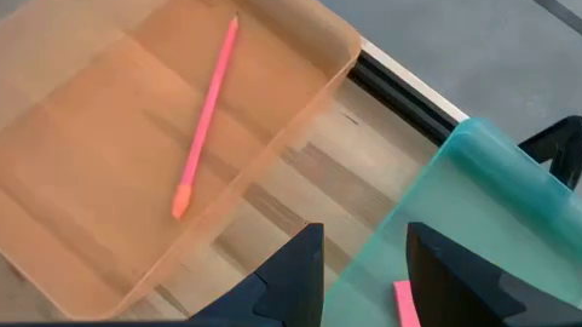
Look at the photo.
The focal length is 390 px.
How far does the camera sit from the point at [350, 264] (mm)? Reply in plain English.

The point at [350, 264] is at a depth of 300 millimetres.

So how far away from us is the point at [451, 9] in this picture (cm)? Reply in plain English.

Looking through the camera, the point at [451, 9] is about 143 centimetres away.

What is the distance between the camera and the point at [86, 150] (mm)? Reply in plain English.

The point at [86, 150] is at a depth of 319 millimetres.

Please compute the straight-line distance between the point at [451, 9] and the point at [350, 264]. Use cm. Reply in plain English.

The distance of the point at [451, 9] from the point at [350, 264] is about 142 centimetres.

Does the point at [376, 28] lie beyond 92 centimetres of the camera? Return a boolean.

true

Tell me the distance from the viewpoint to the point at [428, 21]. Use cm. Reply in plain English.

From the lens, the point at [428, 21] is about 140 centimetres away.

